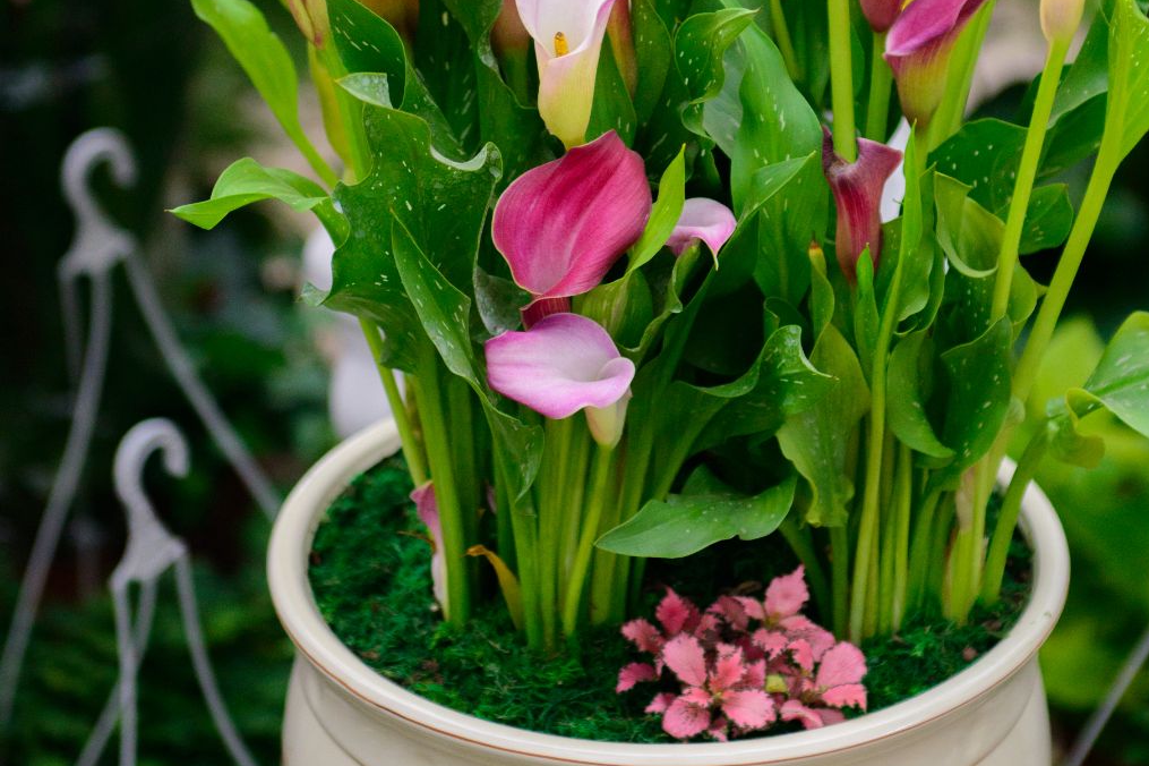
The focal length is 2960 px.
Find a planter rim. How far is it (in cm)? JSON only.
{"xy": [629, 755], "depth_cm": 101.5}
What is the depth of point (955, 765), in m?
1.081
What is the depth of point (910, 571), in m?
1.153
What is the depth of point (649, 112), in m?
1.084
